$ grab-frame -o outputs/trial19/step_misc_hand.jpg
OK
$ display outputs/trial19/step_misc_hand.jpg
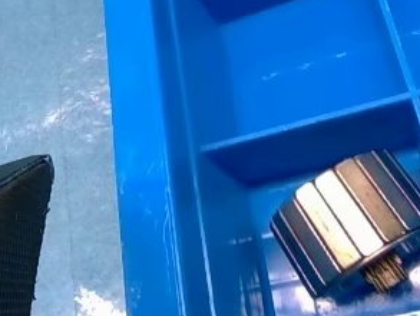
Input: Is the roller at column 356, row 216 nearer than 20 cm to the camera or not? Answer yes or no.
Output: Yes.
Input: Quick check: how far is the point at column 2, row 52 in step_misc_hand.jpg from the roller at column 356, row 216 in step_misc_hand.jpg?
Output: 15.4 cm.
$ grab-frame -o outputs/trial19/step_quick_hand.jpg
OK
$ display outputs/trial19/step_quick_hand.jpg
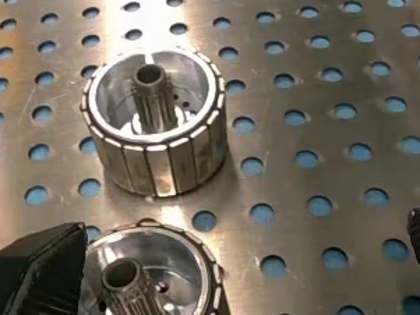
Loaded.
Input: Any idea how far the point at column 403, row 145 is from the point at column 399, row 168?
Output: 0.8 cm.
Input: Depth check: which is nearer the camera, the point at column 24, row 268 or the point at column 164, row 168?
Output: The point at column 24, row 268.
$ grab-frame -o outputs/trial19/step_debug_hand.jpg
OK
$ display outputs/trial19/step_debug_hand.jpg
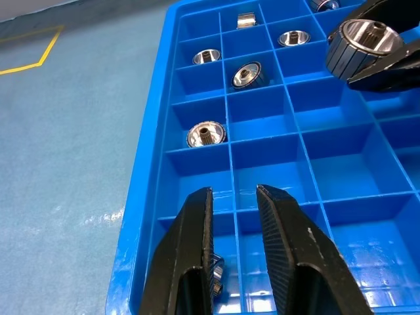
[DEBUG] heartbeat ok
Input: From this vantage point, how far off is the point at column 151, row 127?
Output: 18.4 cm.
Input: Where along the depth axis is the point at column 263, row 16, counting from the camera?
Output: 30.8 cm.
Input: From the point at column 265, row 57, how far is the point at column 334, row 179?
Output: 13.3 cm.
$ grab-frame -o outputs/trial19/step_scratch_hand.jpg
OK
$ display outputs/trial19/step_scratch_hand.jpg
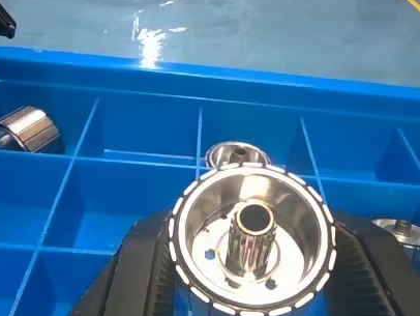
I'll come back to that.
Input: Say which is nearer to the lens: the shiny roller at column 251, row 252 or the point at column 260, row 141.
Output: The shiny roller at column 251, row 252.
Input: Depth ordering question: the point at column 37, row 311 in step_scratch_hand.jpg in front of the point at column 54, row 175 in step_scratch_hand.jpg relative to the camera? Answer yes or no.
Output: Yes.
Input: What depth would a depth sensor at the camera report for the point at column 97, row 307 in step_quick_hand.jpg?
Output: 10.4 cm.
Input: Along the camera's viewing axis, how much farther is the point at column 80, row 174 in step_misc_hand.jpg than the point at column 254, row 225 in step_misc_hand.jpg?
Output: 4.0 cm.
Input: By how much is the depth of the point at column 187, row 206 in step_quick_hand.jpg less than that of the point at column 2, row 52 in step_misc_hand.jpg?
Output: 7.3 cm.
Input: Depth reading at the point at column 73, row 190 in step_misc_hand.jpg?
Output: 19.4 cm.
